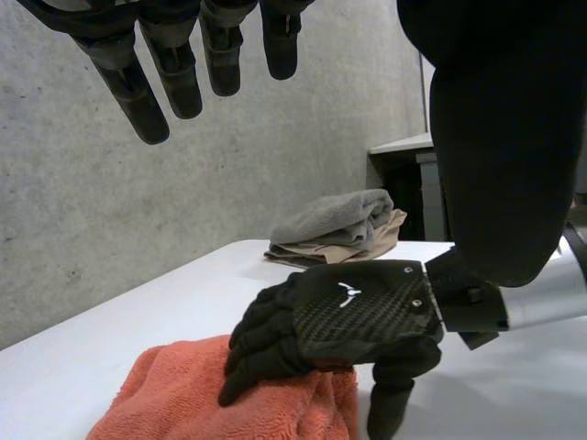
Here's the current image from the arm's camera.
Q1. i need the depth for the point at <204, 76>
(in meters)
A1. About 0.917 m.

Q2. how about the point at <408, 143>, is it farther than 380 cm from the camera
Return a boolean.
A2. False

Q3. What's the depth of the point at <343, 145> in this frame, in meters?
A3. About 1.558 m.

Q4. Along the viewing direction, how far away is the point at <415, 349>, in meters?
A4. About 0.219 m.

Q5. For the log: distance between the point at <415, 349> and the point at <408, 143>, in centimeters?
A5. About 167.1 cm.

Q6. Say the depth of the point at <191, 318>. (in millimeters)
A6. About 561 mm.

